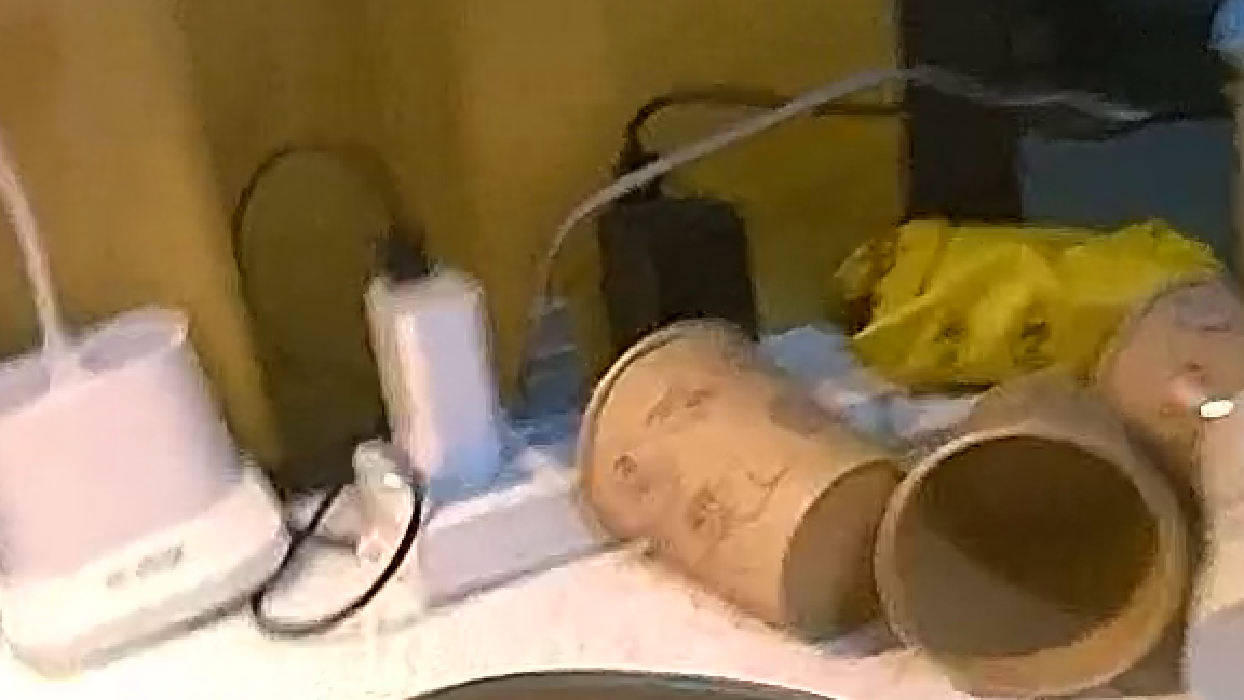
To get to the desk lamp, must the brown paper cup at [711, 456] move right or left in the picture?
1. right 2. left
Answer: 2.
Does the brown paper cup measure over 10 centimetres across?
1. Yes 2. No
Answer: 2.
